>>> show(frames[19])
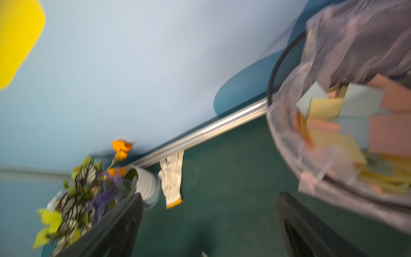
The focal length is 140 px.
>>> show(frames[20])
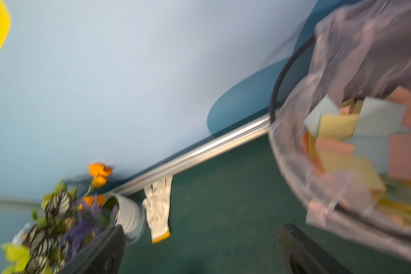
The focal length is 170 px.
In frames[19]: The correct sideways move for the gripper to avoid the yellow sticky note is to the left.
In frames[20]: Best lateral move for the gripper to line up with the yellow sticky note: right.
